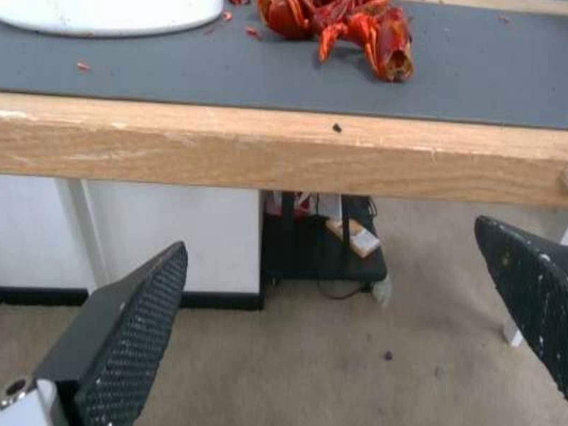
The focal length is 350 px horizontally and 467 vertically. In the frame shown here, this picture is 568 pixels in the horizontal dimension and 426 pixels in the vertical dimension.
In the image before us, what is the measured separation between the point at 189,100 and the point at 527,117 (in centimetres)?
18.7

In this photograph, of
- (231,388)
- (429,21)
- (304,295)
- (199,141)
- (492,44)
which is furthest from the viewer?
(304,295)

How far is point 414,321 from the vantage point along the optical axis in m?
1.135

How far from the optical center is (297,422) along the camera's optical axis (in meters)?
0.893

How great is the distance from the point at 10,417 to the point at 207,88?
151 mm

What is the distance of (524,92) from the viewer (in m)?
0.222

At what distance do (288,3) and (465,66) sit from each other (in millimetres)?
139

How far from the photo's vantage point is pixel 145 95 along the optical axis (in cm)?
18.3

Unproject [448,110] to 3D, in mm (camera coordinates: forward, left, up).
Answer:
(189, -92, 43)

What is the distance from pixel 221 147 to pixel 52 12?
16.7cm

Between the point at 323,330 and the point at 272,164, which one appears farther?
the point at 323,330

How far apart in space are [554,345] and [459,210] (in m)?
1.697

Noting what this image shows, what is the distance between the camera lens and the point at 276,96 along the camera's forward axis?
19.0cm

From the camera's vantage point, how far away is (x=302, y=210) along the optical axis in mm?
1355

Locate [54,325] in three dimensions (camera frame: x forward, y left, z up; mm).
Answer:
(1088, 704, -261)

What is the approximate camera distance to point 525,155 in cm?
16.0

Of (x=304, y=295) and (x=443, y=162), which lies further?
(x=304, y=295)

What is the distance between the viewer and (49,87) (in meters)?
0.182

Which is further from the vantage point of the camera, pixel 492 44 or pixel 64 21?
pixel 492 44

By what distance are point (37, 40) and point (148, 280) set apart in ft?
0.705

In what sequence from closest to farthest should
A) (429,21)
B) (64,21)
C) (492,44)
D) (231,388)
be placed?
1. (64,21)
2. (492,44)
3. (429,21)
4. (231,388)

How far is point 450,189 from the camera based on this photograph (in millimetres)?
167

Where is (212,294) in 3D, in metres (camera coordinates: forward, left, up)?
(1.116, 0.225, -0.195)
